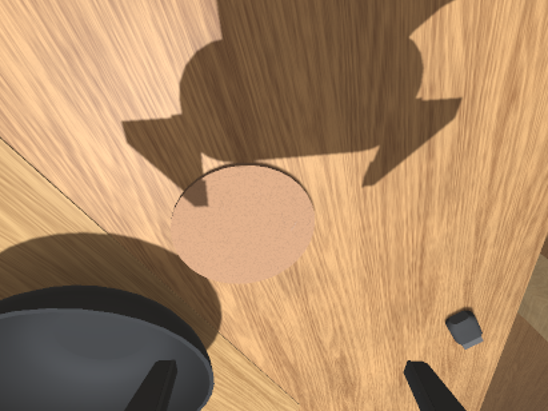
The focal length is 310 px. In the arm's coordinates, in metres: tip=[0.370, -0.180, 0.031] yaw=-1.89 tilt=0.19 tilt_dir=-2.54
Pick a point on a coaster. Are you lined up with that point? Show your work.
Coaster: at (242, 223)
Spot straight below the gripper: (257, 224)
Gap right in the picture ≈ -0.010 m
Gap up in the picture ≈ 0.002 m
Picture right, in the arm's axes = (cos(yaw), sin(yaw)) = (cos(-1.89), sin(-1.89)) = (-0.314, -0.949)
Picture up, in the arm's axes = (-sin(yaw), cos(yaw)) = (0.949, -0.314)
Move = gap right × picture right + gap up × picture up = -0.010 × (-0.314, -0.949) + 0.002 × (0.949, -0.314) = (0.005, 0.009) m
New position = tip + move = (0.370, -0.180) + (0.005, 0.009) = (0.375, -0.171) m
Distance to move = √(0.005² + 0.009²) = 0.010 m
Lined up (within 0.02 m)? 0.010 < 0.02, so yes
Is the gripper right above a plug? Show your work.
Plug: at (464, 328)
Spot straight below the gripper: (257, 224)
Gap right in the picture ≈ 0.199 m
Gap up in the picture ≈ -0.134 m
Picture right, in the arm's axes = (cos(yaw), sin(yaw)) = (cos(-1.89), sin(-1.89)) = (-0.314, -0.949)
Picture up, in the arm's axes = (-sin(yaw), cos(yaw)) = (0.949, -0.314)
Move = gap right × picture right + gap up × picture up = 0.199 × (-0.314, -0.949) + (-0.134) × (0.949, -0.314) = (-0.190, -0.147) m
New position = tip + move = (0.370, -0.180) + (-0.190, -0.147) = (0.180, -0.327) m
Distance to move = √((-0.190)² + (-0.147)²) = 0.240 m
Lined up (within 0.02 m)? 0.240 ≥ 0.02, so no
